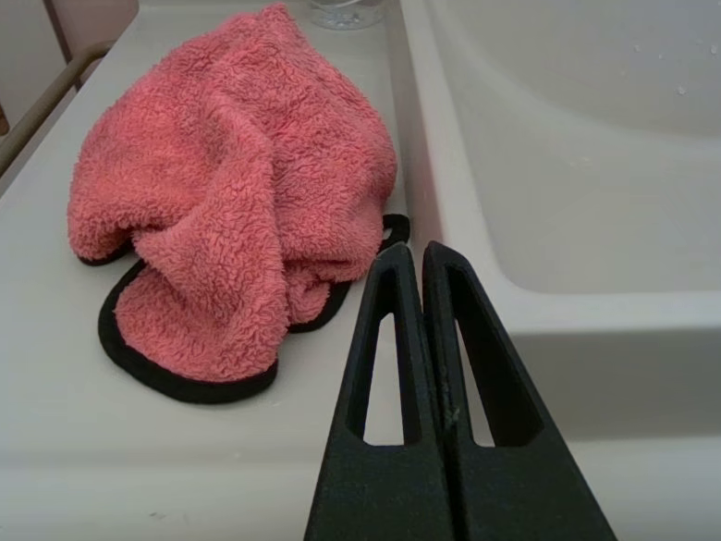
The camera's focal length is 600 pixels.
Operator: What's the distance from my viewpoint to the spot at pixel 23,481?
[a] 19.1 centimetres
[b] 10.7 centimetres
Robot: [a] 19.1 centimetres
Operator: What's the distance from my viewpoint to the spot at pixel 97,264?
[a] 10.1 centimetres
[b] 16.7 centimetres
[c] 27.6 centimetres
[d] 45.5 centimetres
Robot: [c] 27.6 centimetres
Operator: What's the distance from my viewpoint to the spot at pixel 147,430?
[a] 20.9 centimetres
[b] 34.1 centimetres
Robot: [a] 20.9 centimetres
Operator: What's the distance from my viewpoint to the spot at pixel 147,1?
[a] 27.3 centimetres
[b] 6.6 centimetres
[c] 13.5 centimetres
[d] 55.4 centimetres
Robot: [d] 55.4 centimetres
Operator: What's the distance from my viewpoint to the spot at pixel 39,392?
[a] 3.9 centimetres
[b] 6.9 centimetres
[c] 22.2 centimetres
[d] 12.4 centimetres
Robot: [c] 22.2 centimetres
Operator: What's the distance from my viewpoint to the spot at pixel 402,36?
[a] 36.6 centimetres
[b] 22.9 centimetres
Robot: [a] 36.6 centimetres
